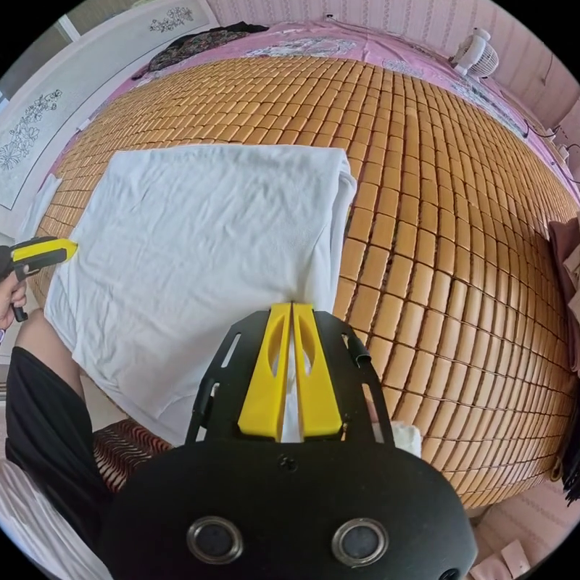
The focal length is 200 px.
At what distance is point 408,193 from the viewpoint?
0.661ft

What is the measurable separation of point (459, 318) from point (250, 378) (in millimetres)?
214

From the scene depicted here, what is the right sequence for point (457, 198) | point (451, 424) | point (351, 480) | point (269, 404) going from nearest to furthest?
point (351, 480) < point (269, 404) < point (451, 424) < point (457, 198)

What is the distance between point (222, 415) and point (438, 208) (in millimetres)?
281

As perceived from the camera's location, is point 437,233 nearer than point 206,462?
No

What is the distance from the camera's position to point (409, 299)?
0.175m

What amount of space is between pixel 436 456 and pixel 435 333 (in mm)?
139

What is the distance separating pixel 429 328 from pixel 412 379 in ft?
0.169

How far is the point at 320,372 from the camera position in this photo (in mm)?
73

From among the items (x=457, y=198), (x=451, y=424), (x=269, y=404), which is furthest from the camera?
(x=457, y=198)

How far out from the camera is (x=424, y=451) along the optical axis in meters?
0.140

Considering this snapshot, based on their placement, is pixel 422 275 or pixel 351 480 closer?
pixel 351 480

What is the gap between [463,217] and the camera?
0.620ft

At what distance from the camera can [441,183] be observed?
20.3cm

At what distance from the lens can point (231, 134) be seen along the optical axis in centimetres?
25.8

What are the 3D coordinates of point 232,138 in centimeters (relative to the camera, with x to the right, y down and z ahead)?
(-8.7, -23.2, 25.6)

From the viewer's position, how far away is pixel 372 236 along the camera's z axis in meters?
0.192

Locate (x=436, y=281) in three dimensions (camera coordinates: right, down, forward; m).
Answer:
(0.148, -0.011, 0.175)

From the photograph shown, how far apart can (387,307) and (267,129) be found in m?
0.299

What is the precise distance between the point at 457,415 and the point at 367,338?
0.460 ft

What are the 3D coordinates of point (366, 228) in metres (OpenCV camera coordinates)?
(0.078, -0.064, 0.196)

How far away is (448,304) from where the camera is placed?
6.78 inches

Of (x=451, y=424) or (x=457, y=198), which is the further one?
(x=457, y=198)
